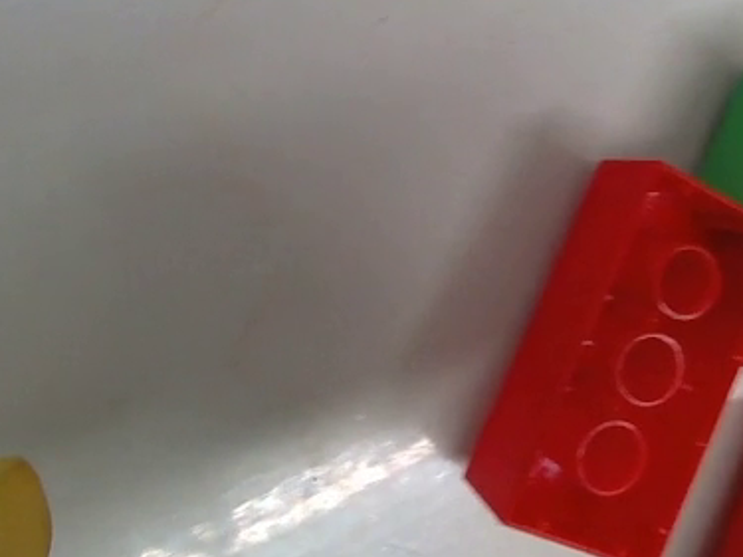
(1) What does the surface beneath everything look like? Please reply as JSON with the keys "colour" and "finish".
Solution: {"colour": "greyish white", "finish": "smooth and somewhat shiny"}
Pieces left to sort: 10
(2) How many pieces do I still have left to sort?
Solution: You have 10 pieces left to sort.
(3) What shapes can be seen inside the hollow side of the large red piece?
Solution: Three round rings in a row
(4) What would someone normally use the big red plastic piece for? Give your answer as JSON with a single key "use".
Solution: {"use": "building things by clicking it together with other toy bricks"}
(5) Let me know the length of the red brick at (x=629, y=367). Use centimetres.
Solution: 6.2 centimeters
